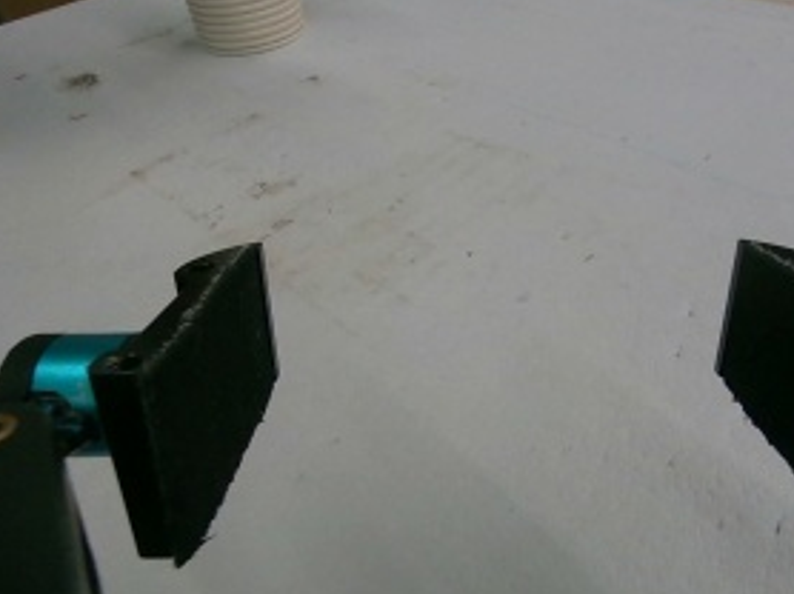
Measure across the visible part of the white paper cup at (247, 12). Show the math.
Physical size ≈ 6.7 cm
Endpoints: (192, 12), (301, 12)
Size in pixels = 301 - 192 = 109 px
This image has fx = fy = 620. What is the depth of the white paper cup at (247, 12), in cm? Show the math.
Depth = focal length · physical size / size in pixels = 620 · 6.7 / 109 = 38.1 cm
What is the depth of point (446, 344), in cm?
20.4
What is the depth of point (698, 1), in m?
0.40
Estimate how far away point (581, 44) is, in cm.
36.7
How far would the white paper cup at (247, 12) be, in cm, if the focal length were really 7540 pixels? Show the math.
Depth = focal length · physical size / size in pixels = 7540 · 6.7 / 109 = 463.5 cm
